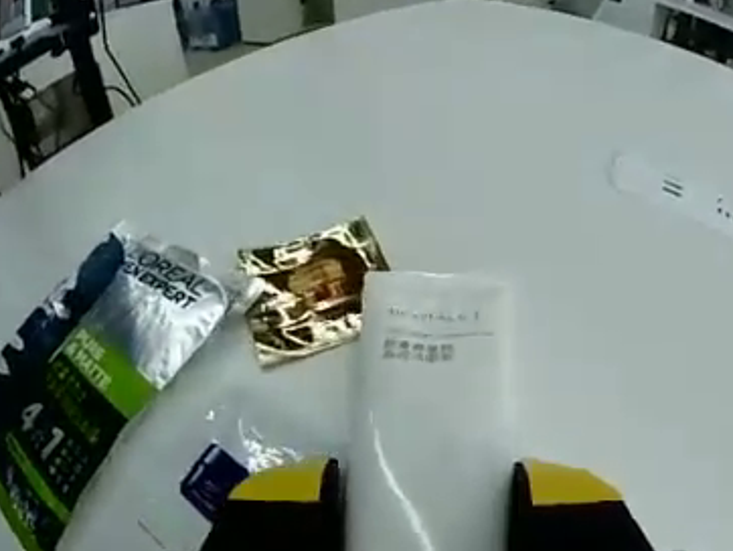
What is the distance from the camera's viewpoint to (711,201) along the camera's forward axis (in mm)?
204

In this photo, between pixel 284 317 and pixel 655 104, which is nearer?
pixel 284 317

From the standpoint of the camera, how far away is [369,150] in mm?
262

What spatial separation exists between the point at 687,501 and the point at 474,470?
0.08 metres

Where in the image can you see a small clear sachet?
(223, 468)

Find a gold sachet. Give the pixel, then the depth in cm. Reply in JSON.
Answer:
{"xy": [308, 286], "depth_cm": 18.0}

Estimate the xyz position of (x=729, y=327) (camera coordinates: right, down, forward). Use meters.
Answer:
(0.162, 0.024, 0.140)

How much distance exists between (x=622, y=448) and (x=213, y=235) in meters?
0.21

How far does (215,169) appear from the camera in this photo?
0.874 ft

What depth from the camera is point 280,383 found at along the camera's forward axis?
0.15 meters

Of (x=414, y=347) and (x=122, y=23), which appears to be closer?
(x=414, y=347)

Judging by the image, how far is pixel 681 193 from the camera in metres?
0.21

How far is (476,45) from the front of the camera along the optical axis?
1.424ft

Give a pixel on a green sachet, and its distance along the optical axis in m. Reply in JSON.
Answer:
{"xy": [88, 379], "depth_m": 0.152}

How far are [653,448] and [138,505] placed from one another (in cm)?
17.8

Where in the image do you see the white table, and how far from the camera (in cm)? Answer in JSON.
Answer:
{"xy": [701, 112], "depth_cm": 30.7}

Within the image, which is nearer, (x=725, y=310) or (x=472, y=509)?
(x=472, y=509)

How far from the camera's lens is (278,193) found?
237mm

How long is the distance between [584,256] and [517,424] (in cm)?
9.4

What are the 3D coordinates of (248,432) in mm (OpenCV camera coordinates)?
(-42, 53, 136)

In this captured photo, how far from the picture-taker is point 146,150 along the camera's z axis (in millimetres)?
304
